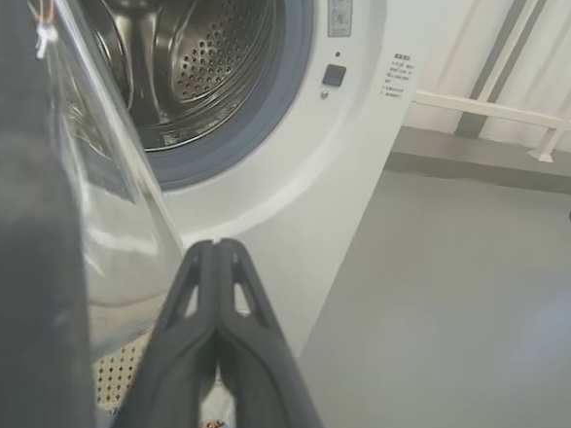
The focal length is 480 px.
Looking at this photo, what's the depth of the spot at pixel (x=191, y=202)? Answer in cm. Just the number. 53.3
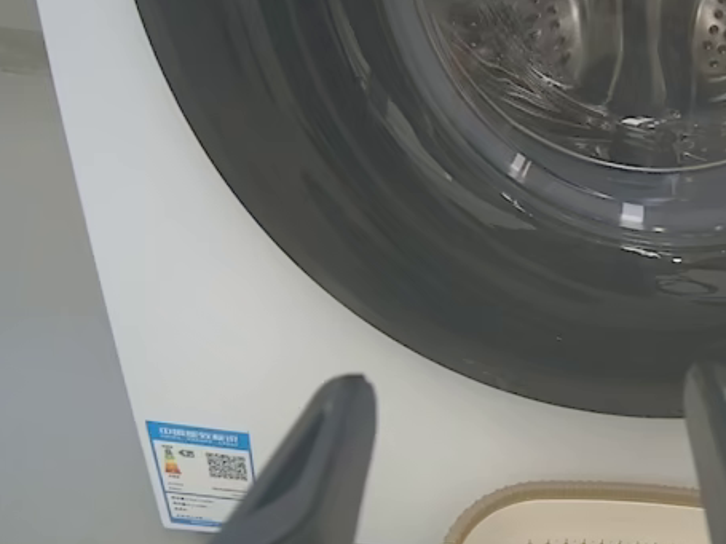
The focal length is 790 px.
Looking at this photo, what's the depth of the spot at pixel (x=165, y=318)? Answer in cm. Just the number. 47.3
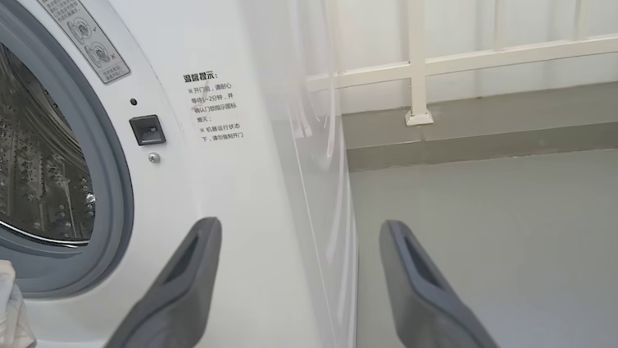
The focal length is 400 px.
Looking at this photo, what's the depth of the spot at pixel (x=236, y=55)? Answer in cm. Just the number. 22.3
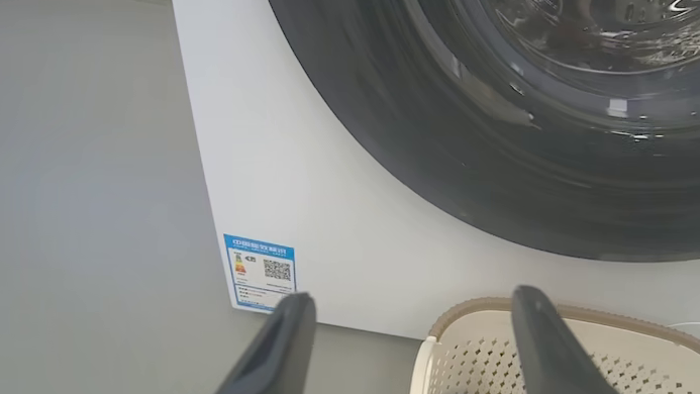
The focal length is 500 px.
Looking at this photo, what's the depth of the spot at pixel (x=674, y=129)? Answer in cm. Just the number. 31.8
